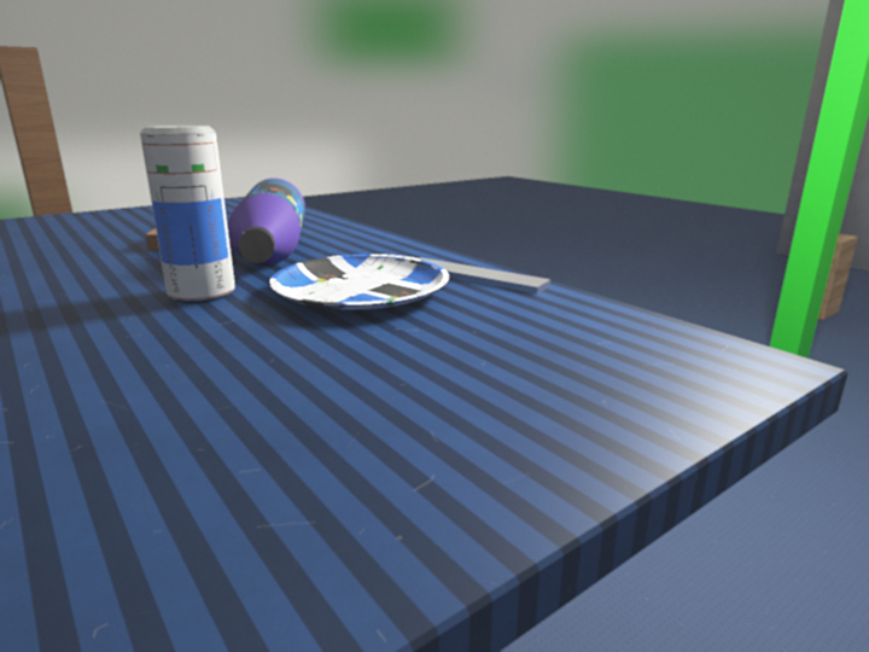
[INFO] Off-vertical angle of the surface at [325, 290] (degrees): 90
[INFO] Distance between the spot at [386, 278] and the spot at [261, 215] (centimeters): 13.1
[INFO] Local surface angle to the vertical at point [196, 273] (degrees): 0
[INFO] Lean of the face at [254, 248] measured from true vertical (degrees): 0
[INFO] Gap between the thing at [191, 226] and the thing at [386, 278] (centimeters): 3.3
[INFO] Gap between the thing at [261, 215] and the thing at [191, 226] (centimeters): 1.4
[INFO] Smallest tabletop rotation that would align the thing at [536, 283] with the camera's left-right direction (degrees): 34
